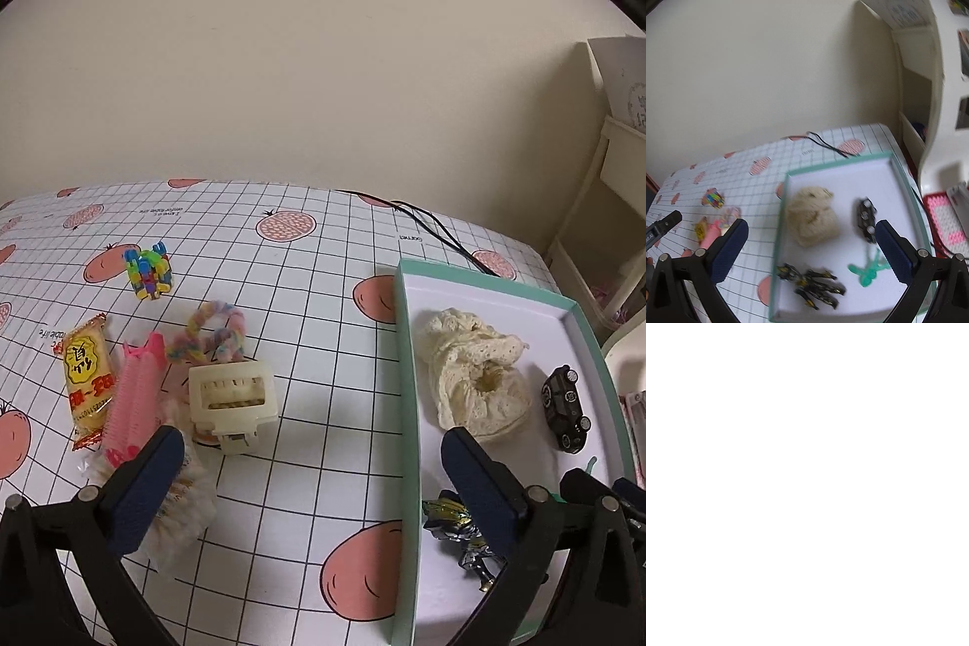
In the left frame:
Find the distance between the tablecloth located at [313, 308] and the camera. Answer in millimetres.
~250 mm

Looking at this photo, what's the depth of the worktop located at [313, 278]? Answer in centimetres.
~27 cm

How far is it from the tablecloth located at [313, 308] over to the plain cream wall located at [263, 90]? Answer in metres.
~0.36 m

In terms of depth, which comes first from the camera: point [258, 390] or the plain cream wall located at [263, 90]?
point [258, 390]

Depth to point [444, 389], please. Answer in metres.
~0.19 m

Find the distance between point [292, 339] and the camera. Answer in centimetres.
~23 cm

